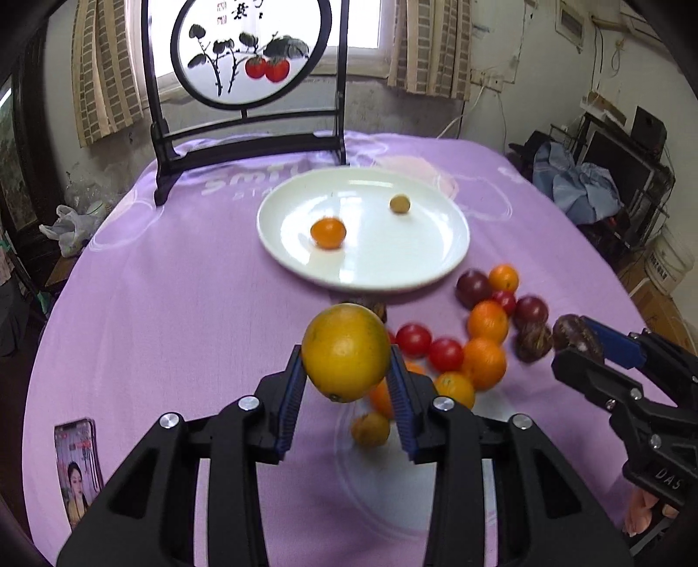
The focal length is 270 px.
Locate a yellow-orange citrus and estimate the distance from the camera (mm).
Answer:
[346,352], 97 mm

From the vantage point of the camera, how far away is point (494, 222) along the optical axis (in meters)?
0.362

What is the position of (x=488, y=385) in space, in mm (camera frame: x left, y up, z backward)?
(-116, -79, -184)

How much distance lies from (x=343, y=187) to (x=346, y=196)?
0.061ft

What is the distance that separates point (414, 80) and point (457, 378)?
0.924 metres

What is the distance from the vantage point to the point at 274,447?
0.064 m

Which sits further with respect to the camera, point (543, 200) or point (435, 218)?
point (543, 200)

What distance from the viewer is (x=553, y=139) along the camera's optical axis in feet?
2.615

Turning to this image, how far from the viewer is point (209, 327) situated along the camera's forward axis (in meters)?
0.231

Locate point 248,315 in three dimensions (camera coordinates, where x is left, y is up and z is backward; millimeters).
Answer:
(92, -27, -243)

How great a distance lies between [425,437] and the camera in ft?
0.218

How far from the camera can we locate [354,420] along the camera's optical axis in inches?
7.36

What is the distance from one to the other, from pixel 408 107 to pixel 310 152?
754 mm

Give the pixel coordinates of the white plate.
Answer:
(436, 271)

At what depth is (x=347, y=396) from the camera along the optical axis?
0.325 feet

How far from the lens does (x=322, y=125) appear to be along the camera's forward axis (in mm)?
964

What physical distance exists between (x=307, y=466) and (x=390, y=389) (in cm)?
11.3

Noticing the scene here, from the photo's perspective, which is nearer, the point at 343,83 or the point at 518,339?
the point at 518,339

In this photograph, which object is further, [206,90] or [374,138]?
[374,138]
